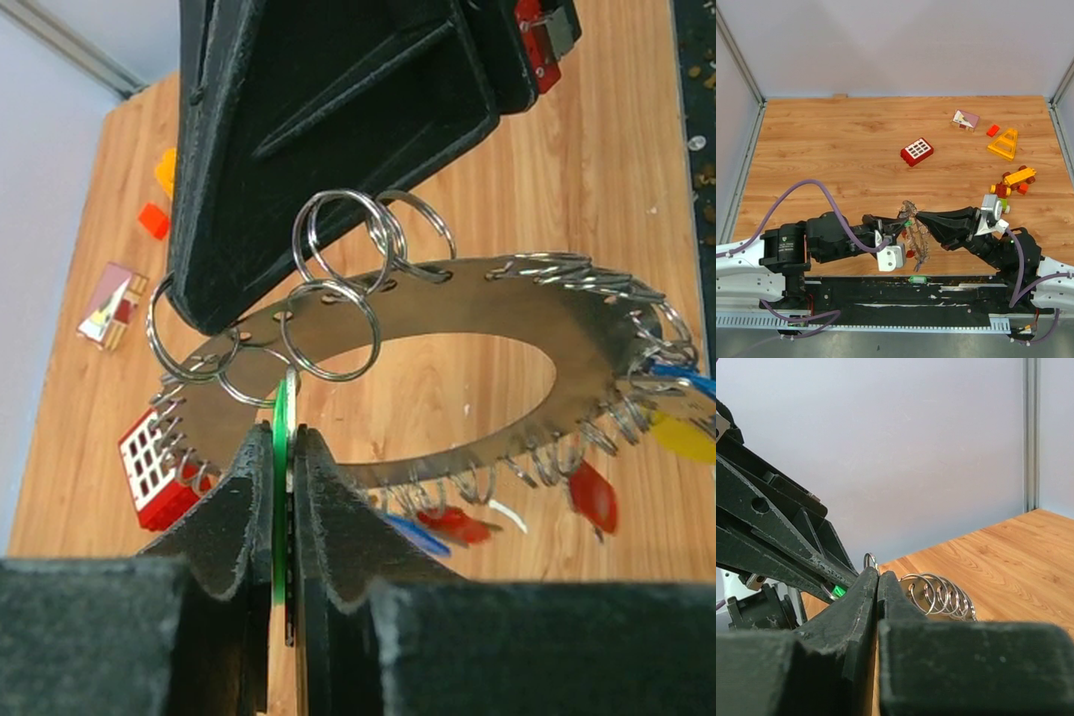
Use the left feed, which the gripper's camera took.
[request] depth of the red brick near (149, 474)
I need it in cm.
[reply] 54.5 centimeters.
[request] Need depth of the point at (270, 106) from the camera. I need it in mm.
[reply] 125 millimeters.
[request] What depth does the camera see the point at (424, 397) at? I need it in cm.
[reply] 45.3 centimeters.
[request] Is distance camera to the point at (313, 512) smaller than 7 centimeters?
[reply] No.
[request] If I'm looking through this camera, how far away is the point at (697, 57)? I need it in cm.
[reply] 42.7 centimeters.
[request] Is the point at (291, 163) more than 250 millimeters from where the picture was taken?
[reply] No.
